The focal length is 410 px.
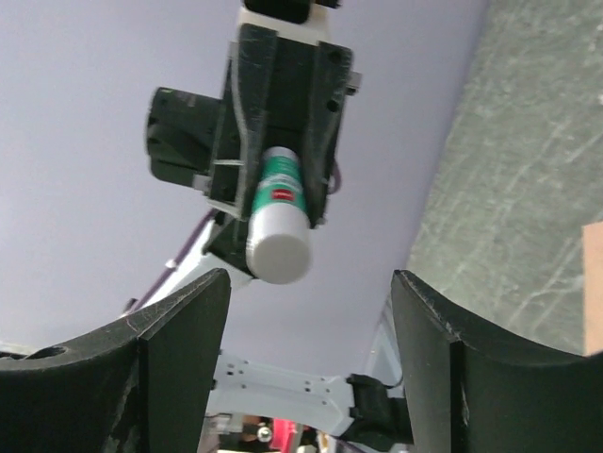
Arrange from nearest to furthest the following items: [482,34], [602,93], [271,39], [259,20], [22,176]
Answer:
[271,39], [259,20], [602,93], [482,34], [22,176]

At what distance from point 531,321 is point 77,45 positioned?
782mm

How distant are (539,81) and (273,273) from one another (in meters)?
0.51

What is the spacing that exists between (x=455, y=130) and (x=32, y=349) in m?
0.97

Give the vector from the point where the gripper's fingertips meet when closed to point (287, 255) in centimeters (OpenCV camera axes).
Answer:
(-0.8, -0.9, -2.0)

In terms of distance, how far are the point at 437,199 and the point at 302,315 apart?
0.37m

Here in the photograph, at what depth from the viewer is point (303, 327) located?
2.868ft

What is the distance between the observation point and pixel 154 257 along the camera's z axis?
2.715 ft

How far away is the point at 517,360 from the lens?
5.5cm

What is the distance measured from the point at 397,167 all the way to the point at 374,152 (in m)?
0.05

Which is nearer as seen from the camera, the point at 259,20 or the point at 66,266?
the point at 259,20

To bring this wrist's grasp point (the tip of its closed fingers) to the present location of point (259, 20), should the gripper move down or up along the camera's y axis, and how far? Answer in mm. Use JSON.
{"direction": "up", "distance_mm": 139}

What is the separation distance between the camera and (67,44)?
687 millimetres

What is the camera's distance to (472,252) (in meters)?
0.58

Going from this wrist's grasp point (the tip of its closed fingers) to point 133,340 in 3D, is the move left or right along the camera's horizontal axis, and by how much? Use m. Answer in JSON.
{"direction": "left", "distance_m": 0.037}

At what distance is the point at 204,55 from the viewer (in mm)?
688

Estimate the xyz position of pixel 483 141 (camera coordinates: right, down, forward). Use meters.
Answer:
(0.275, -0.128, 0.597)

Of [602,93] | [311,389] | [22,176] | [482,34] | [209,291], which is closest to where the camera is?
[209,291]

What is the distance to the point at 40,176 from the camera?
0.77m

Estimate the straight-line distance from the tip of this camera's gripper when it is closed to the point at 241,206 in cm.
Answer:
4.8

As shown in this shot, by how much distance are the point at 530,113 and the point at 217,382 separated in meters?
0.51

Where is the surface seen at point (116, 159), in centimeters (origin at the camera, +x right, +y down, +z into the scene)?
(-33.3, -12.0, 75.6)

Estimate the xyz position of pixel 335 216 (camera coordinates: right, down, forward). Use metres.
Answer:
(0.068, -0.019, 0.792)

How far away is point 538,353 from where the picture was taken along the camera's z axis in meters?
0.06

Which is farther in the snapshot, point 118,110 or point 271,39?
point 118,110

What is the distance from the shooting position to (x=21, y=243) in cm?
82.3
